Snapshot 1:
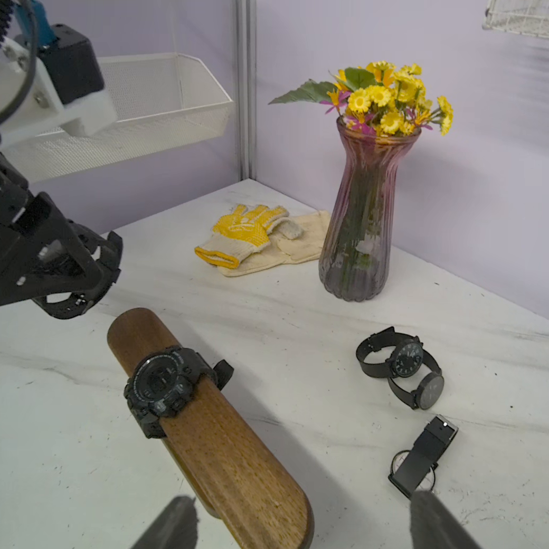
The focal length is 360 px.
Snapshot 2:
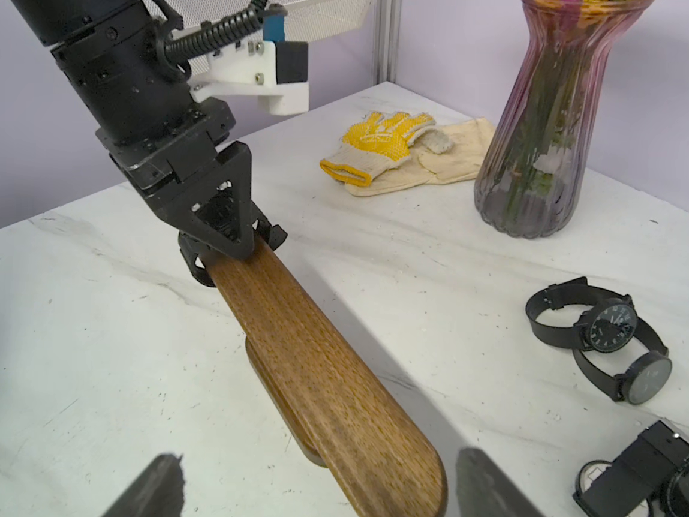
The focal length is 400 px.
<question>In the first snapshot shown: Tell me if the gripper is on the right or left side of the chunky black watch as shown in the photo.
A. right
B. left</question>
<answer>A</answer>
